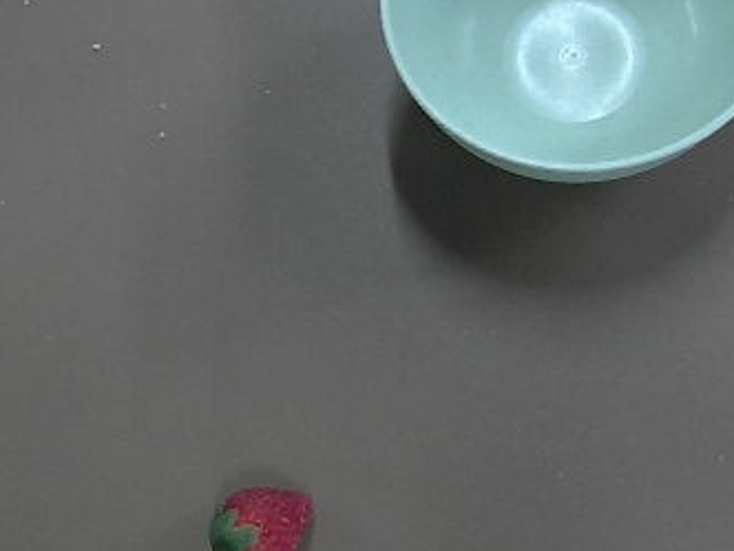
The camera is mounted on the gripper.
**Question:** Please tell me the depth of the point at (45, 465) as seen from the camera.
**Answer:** 15.1 inches

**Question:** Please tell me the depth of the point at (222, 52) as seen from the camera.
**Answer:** 16.5 inches

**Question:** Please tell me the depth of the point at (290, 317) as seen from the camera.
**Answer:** 15.1 inches

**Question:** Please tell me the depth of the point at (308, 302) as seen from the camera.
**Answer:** 15.1 inches

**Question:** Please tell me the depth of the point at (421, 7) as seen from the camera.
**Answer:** 14.3 inches

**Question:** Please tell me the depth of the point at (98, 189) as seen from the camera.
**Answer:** 16.2 inches

